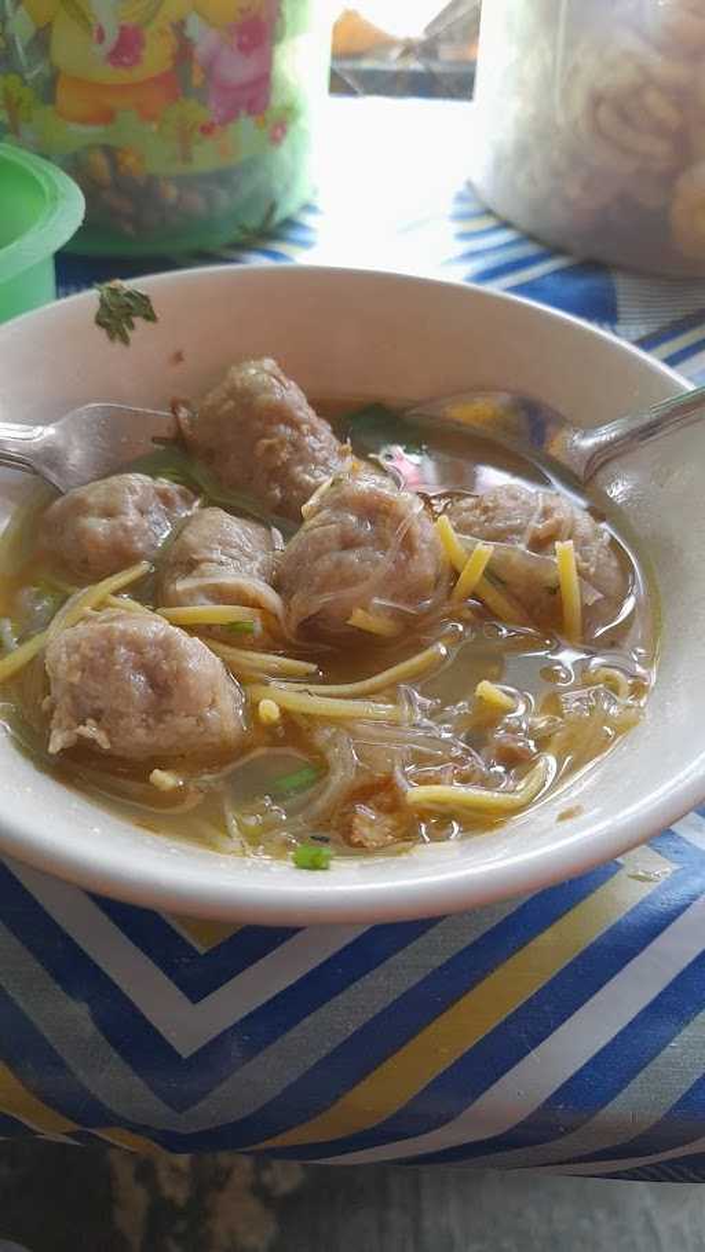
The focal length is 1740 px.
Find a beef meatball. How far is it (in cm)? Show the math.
Location: (141, 692)
Endpoints: (46, 663), (244, 722)
Apparent size = √((244 − 46)² + (722 − 663)²) = 207 px
Physical size ≈ 3.9 cm
Depth = focal length × physical size ÷ apparent size = 1740 × 3.9 ÷ 207 = 32.8 cm
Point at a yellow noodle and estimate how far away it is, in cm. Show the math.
Location: (383, 676)
Endpoints: (299, 688), (446, 655)
Apparent size = √((446 − 299)² + (688 − 655)²) = 151 px
Physical size ≈ 3.1 cm
Depth = focal length × physical size ÷ apparent size = 1740 × 3.1 ÷ 151 = 35.7 cm
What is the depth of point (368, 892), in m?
0.274
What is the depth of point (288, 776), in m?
0.332
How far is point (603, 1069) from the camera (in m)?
0.300
